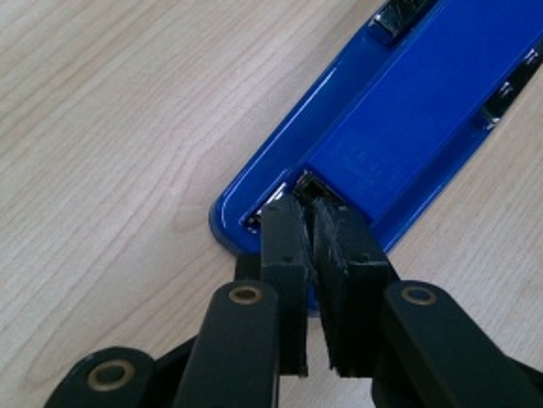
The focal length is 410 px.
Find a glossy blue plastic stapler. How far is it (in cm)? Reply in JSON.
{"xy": [404, 106], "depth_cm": 11.4}
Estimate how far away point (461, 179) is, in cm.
14.2
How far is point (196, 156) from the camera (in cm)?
13.1
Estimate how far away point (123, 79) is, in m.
0.13
